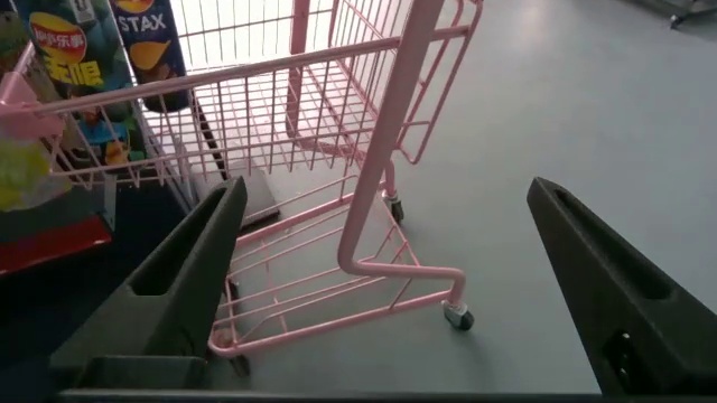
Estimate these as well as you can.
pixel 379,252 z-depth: 110.6 centimeters
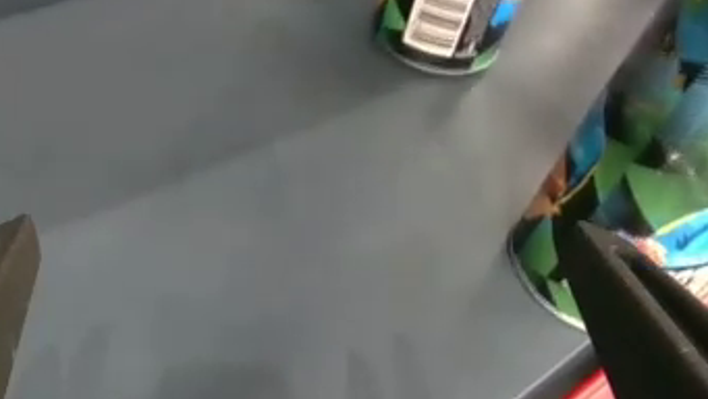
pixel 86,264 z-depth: 23.6 centimeters
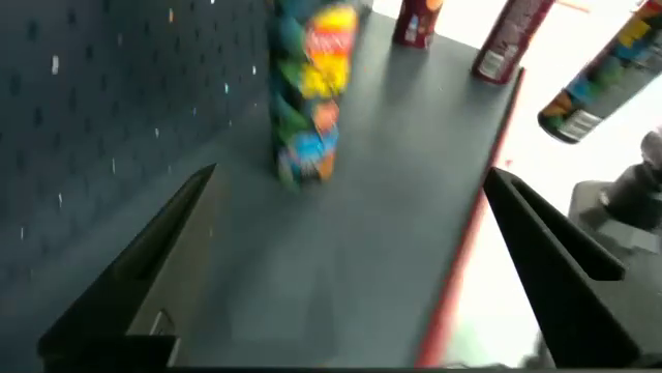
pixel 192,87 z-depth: 33.7 centimeters
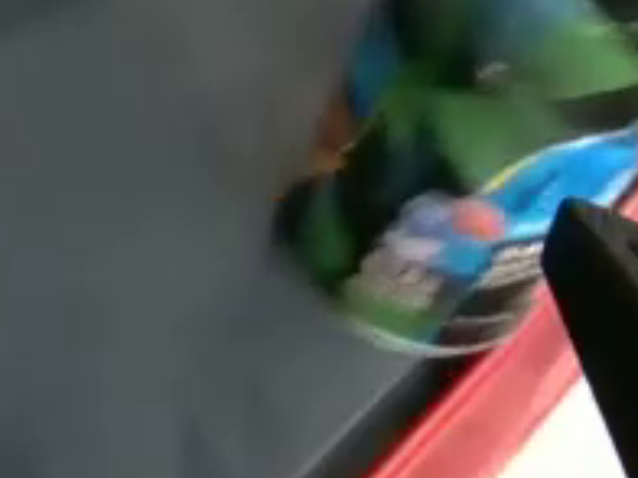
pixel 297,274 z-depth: 26.8 centimeters
